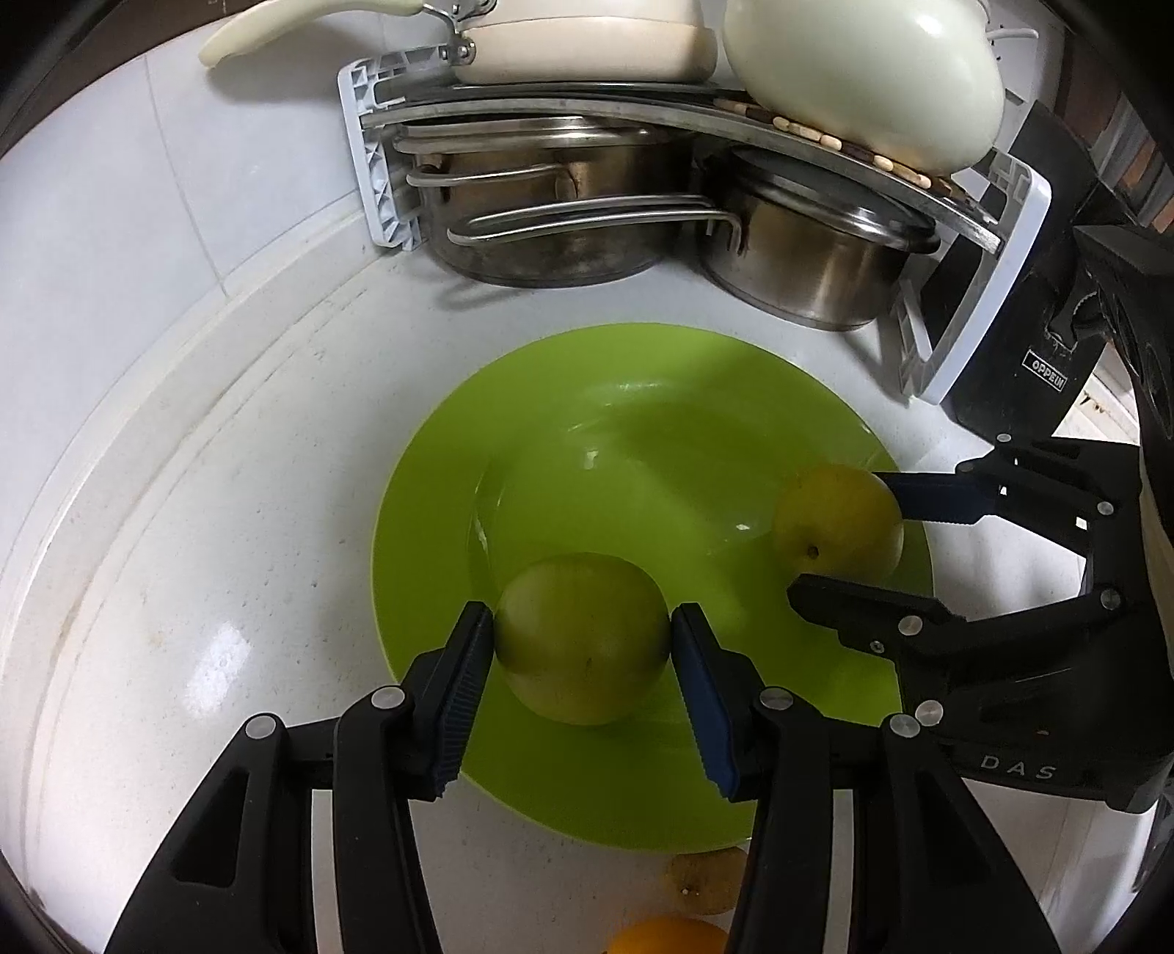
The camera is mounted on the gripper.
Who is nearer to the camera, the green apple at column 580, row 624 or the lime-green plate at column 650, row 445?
From the camera's viewpoint, the closer of the green apple at column 580, row 624 and the lime-green plate at column 650, row 445 is the green apple.

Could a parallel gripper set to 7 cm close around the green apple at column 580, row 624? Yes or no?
yes

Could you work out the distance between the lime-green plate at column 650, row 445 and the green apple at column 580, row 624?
The distance of the lime-green plate at column 650, row 445 from the green apple at column 580, row 624 is about 10.9 cm.

